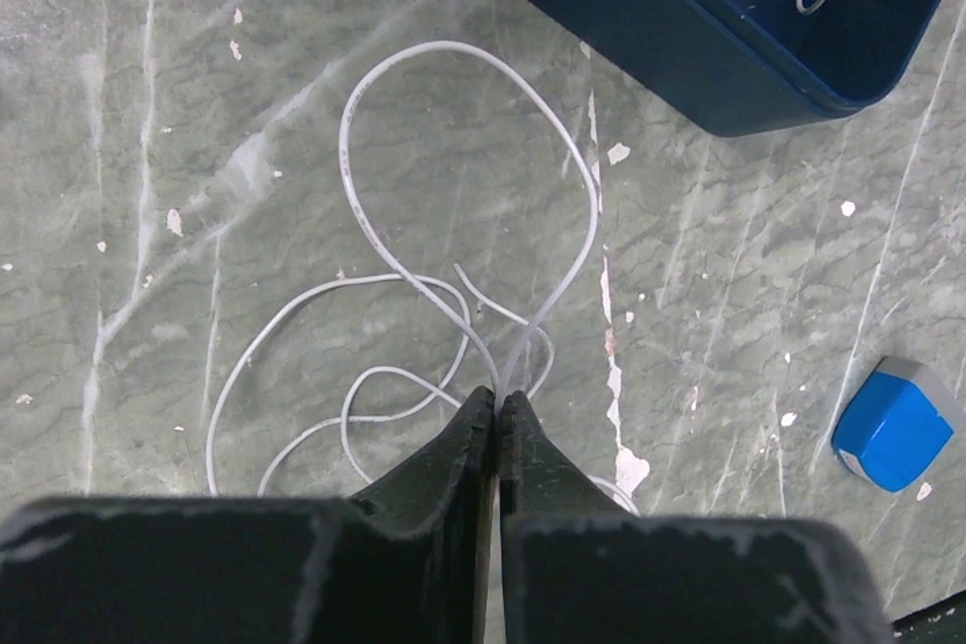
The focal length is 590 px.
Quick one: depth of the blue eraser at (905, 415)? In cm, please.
About 25.4 cm from the camera.
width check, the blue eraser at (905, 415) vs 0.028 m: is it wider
Yes.
